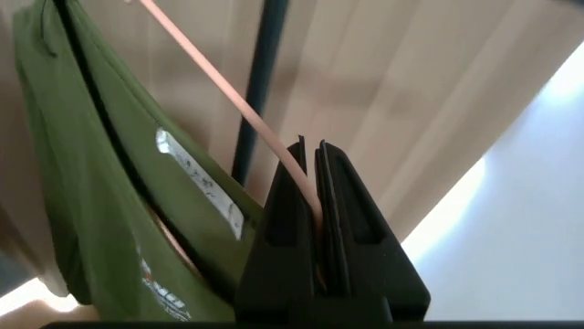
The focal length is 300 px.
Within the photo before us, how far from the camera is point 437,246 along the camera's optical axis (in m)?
0.938

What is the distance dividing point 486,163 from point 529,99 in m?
0.182

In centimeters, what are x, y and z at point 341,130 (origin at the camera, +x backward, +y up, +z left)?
(-75.7, 9.0, -12.7)

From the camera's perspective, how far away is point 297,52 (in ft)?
1.829

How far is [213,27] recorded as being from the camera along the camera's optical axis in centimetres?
46.8

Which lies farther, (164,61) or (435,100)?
(435,100)

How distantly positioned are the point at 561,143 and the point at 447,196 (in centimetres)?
31.5

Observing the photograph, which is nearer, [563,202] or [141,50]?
[141,50]

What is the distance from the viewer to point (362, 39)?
584 millimetres

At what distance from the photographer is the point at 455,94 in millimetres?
693

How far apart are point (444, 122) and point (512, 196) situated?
249 millimetres

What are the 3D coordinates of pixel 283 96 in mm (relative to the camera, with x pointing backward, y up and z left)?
(-623, 145, 18)

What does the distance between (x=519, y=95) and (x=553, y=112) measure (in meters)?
0.075

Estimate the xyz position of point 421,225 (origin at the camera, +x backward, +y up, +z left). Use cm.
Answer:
(-98.8, -19.8, -43.0)

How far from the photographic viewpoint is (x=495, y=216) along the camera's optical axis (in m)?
0.777

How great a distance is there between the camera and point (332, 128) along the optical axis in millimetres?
744

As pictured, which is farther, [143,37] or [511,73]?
[511,73]

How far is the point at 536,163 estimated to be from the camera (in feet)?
2.251

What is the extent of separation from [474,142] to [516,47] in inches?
9.88

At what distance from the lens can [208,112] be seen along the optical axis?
59.0 cm

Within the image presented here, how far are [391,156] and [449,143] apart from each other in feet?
0.501
